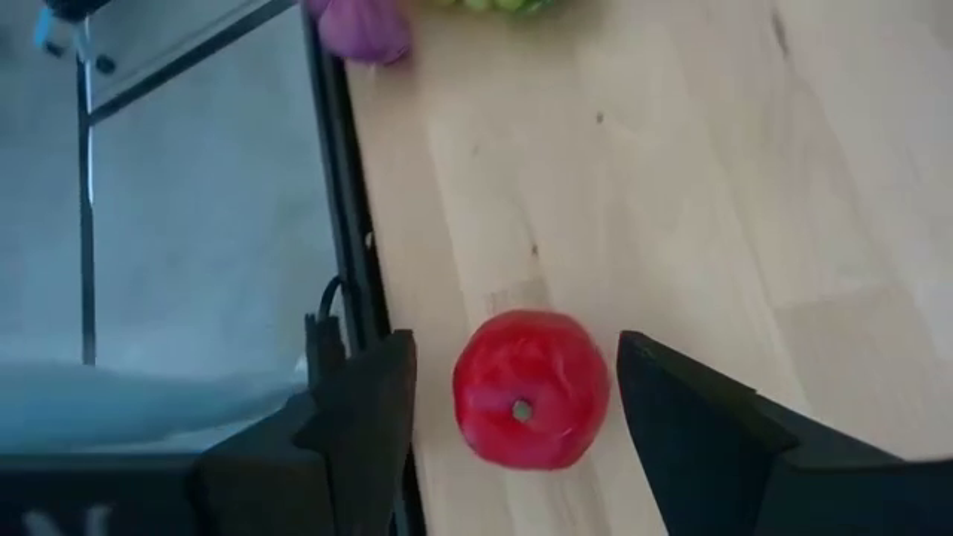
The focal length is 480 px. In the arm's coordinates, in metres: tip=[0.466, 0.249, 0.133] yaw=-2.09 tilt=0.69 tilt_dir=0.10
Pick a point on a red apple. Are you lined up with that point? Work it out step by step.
Red apple: pixel (530, 390)
Spot straight below the gripper: (601, 354)
Error right in the image ~ -0.024 m
Error up in the image ~ -0.014 m
Image right, in the arm's axes = (cos(yaw), sin(yaw)) = (cos(-2.09), sin(-2.09)) = (-0.496, -0.868)
Image up, in the arm's axes = (-sin(yaw), cos(yaw)) = (0.868, -0.496)
Move = error right * image right + error up * image up = -0.024 * (-0.496, -0.868) + (-0.014) * (0.868, -0.496) = (0.000, 0.028) m
Target = tip + move = (0.466, 0.249) + (0.000, 0.028) = (0.466, 0.277) m
Distance to move = sqrt(0.000**2 + 0.028**2) = 0.028 m
Lined up (within 0.02 m)? 0.028 >= 0.02, so no
